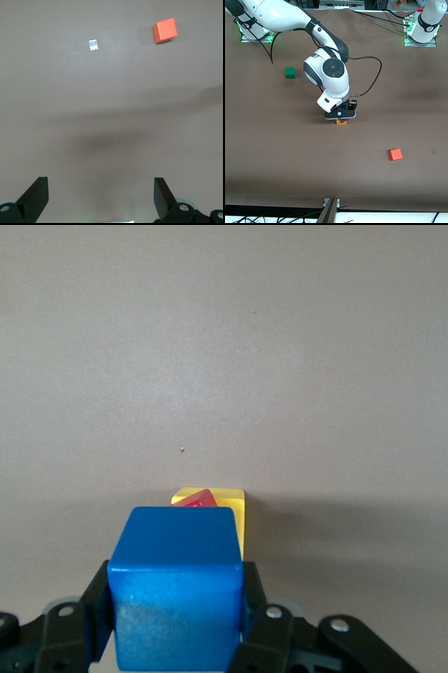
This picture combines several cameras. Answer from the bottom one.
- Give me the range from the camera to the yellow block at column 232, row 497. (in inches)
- 10 inches
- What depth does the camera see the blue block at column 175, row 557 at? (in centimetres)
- 14 centimetres
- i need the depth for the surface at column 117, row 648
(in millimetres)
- 140 millimetres
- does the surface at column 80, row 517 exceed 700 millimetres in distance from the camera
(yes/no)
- no
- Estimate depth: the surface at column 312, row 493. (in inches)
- 11 inches
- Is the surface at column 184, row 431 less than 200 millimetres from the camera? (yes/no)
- no
